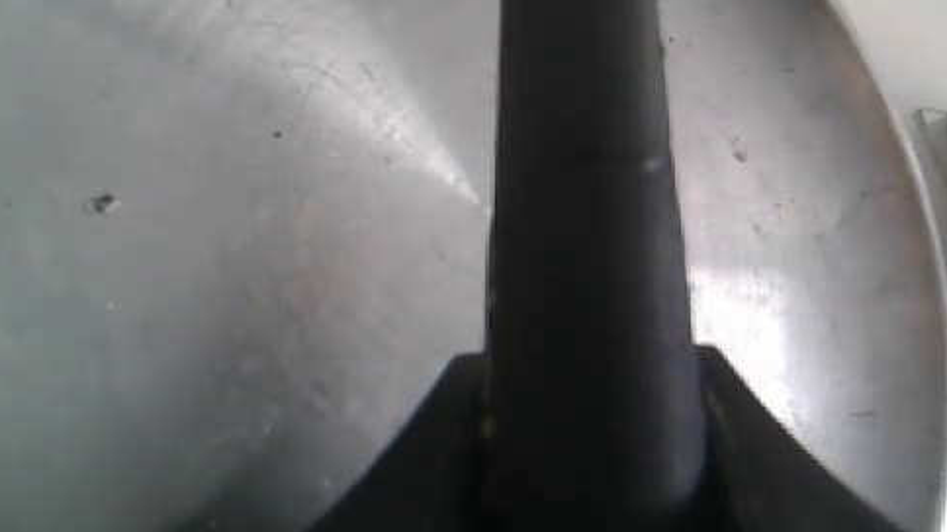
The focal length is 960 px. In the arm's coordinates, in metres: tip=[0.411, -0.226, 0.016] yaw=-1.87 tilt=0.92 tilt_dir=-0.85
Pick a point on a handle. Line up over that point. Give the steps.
Handle: at (587, 182)
Going straight down, the gripper lands at: (449, 442)
Gap right in the image ~ -0.020 m (as if seen from straight overhead; perspective puts the point's pixel right of the landing spot)
Gap up in the image ~ 0.018 m
Image right, in the arm's axes = (cos(yaw), sin(yaw)) = (cos(-1.87), sin(-1.87)) = (-0.295, -0.956)
Image up, in the arm's axes = (-sin(yaw), cos(yaw)) = (0.956, -0.295)
Move = gap right * image right + gap up * image up = -0.020 * (-0.295, -0.956) + 0.018 * (0.956, -0.295) = (0.023, 0.014) m
Goal = tip + move = (0.411, -0.226) + (0.023, 0.014) = (0.434, -0.212) m
Distance to move = sqrt(0.023**2 + 0.014**2) = 0.027 m
Lined up already (within 0.02 m)? 0.027 >= 0.02, so no
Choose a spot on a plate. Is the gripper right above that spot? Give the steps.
Plate: at (243, 223)
Going straight down, the gripper lands at: (449, 442)
Gap right in the image ~ -0.034 m
Gap up in the image ~ 0.029 m
Image right, in the arm's axes = (cos(yaw), sin(yaw)) = (cos(-1.87), sin(-1.87)) = (-0.295, -0.956)
Image up, in the arm's axes = (-sin(yaw), cos(yaw)) = (0.956, -0.295)
Move = gap right * image right + gap up * image up = -0.034 * (-0.295, -0.956) + 0.029 * (0.956, -0.295) = (0.038, 0.024) m
Goal = tip + move = (0.411, -0.226) + (0.038, 0.024) = (0.449, -0.202) m
Distance to move = sqrt(0.038**2 + 0.024**2) = 0.045 m
Lined up (within 0.02 m)? 0.045 >= 0.02, so no
